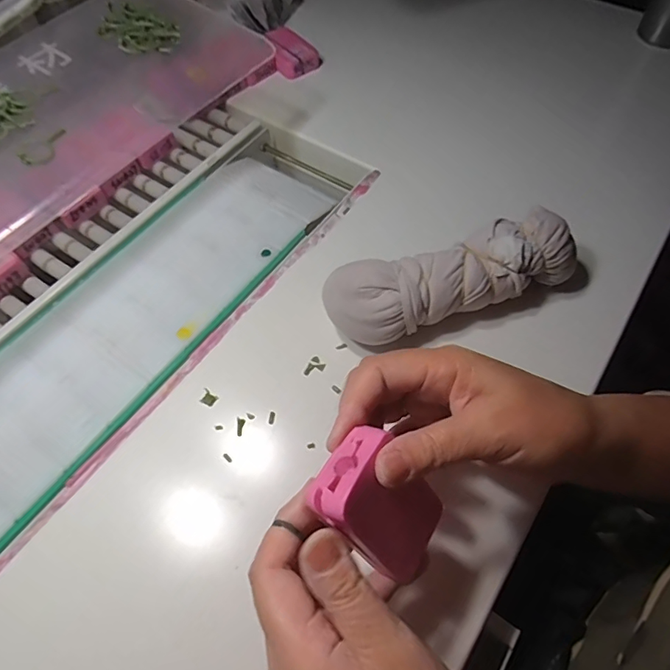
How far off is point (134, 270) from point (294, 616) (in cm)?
30.7

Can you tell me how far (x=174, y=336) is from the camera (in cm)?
36.9

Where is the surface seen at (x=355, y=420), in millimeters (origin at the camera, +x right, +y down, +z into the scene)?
(10, 41, 228)

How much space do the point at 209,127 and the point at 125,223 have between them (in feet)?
0.472

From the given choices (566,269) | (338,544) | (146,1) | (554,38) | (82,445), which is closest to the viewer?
(338,544)

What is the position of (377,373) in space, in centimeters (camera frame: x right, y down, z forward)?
(2.1, 1.9, 23.6)

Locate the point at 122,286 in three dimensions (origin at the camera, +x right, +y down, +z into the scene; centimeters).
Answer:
(-17.3, -4.0, 39.3)

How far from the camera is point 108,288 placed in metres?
0.391

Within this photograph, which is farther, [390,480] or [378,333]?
[378,333]

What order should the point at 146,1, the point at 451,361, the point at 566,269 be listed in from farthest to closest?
1. the point at 146,1
2. the point at 566,269
3. the point at 451,361

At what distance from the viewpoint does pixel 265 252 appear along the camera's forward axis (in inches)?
16.11

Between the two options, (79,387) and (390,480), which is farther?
(79,387)

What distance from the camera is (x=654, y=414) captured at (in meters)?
0.258

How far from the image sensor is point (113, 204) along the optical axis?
45.4cm

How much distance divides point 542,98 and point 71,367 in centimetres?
89.4

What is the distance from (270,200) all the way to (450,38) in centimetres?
59.5

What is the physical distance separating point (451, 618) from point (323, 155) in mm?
423

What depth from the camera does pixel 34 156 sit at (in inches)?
12.99

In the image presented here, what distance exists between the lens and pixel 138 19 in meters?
0.404

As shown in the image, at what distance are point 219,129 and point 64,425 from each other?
13.11 inches

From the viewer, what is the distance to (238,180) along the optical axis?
0.455m

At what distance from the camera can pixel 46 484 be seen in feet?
1.033

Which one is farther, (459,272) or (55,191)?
(55,191)
